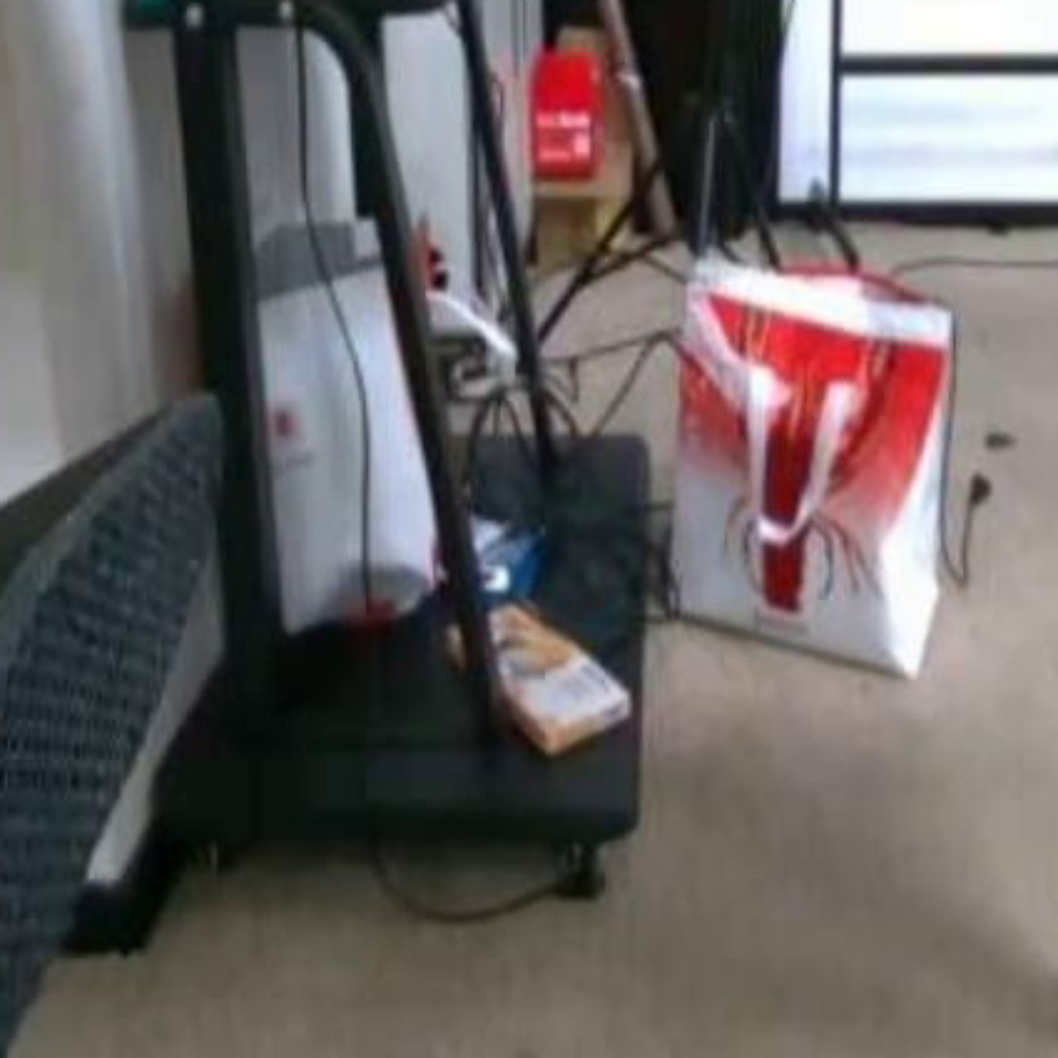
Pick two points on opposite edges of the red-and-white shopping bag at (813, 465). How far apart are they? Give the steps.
Actual span ≈ 28.7 cm
Edge pixels: (677, 458), (945, 472)
Span in pixels = √((945 − 677)² + (472 − 458)²) = 268 px
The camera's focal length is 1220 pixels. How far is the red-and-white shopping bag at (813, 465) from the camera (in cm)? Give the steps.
Depth = focal length × actual span / span in pixels = 1220 × 28.7 / 268 = 130.6 cm
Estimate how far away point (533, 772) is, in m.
1.035
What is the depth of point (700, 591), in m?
1.366
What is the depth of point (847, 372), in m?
1.249
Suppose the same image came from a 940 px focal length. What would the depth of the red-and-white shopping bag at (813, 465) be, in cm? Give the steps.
Depth = focal length × actual span / span in pixels = 940 × 28.7 / 268 = 100.7 cm
